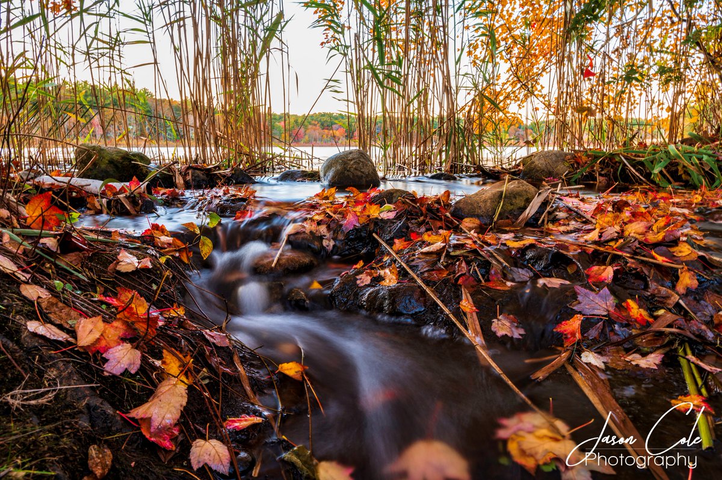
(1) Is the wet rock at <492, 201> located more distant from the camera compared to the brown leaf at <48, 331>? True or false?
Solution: true
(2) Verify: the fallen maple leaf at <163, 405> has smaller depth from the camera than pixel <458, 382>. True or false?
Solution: true
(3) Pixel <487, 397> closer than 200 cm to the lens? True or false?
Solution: true
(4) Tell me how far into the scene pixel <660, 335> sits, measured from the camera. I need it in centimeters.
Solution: It's 86.8 cm away.
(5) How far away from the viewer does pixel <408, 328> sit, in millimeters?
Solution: That's 1036 mm.
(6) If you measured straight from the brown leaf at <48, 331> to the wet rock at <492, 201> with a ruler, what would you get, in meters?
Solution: Around 1.246 m, point to point.
